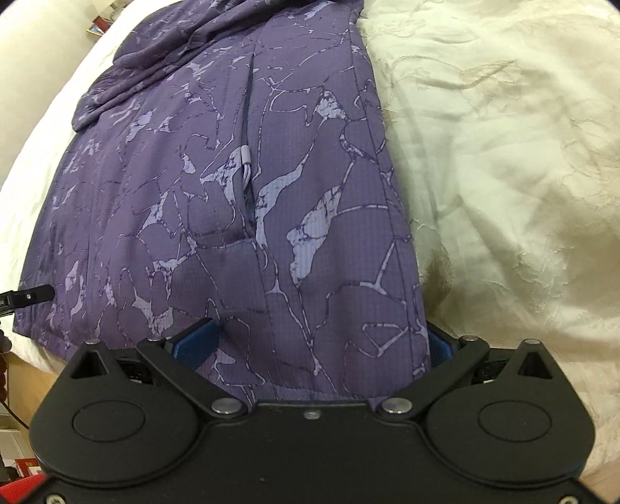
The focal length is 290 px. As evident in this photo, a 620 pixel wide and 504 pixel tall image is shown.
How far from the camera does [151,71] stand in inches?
9.94

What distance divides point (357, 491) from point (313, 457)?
0.036 ft

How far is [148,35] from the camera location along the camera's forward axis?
0.269 m

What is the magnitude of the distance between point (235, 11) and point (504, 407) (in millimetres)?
327

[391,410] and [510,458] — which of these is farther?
[391,410]

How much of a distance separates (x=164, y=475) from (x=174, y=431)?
0.46 inches

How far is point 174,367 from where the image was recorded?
0.230ft

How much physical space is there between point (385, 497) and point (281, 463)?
0.019 metres

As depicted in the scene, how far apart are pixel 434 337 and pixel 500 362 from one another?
1.17 inches

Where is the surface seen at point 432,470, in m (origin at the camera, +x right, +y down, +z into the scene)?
(0.021, 0.038, 0.037)

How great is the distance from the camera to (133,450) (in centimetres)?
3.7

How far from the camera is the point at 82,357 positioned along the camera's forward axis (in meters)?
0.065

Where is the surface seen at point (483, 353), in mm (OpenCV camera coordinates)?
(53, 31, 76)

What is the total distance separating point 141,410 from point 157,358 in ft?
0.087

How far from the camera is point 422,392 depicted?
6.1 centimetres

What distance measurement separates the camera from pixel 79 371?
61 millimetres

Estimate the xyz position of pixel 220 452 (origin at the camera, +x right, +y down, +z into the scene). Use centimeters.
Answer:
(-1.7, 3.7, 4.2)

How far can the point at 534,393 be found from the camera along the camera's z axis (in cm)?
5.0

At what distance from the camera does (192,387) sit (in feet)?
0.204
